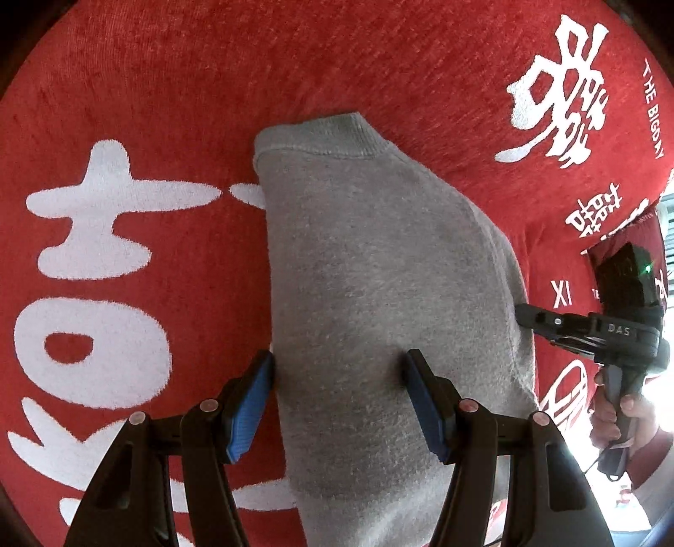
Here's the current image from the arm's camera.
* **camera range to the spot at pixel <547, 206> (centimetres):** 25.8
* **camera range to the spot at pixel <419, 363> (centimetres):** 10.2
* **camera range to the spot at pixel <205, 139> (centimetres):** 12.4
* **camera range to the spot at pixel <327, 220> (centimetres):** 12.4
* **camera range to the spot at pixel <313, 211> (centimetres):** 12.4
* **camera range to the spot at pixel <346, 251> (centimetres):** 12.1
